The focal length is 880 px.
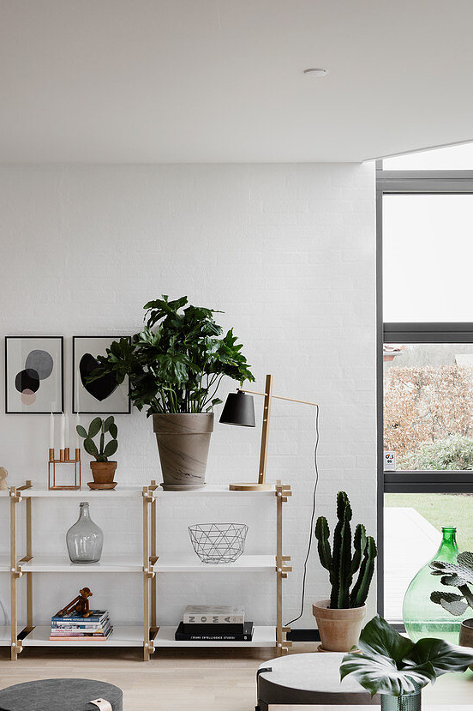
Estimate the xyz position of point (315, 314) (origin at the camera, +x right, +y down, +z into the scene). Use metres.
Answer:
(0.43, -0.22, 4.84)

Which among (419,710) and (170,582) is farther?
(170,582)

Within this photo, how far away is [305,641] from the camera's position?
4717mm

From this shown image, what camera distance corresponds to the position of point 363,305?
15.9ft

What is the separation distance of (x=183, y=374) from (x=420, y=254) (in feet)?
5.33

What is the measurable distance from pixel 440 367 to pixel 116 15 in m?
2.77

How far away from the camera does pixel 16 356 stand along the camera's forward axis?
4829 mm

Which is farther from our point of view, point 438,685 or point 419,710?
point 438,685

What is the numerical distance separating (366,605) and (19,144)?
2.99 m

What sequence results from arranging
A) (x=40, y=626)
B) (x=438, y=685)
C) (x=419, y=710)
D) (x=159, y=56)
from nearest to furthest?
1. (x=419, y=710)
2. (x=159, y=56)
3. (x=438, y=685)
4. (x=40, y=626)

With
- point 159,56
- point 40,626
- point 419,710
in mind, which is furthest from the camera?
point 40,626

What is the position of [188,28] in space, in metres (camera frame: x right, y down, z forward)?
(-0.16, -1.12, 3.08)

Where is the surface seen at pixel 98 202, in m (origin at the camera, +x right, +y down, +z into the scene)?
(-0.76, -0.84, 4.89)

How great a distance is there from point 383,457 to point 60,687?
7.55ft

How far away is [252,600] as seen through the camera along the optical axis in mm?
4765

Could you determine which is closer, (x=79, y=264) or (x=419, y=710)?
(x=419, y=710)

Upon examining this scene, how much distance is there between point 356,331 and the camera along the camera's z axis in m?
4.84

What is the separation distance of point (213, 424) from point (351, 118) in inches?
67.4

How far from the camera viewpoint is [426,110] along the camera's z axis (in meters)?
3.98

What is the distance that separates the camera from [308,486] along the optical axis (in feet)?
15.7

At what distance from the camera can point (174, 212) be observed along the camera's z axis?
4.88 metres

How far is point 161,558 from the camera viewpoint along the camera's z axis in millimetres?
4665

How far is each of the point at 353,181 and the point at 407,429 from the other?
1.40 meters
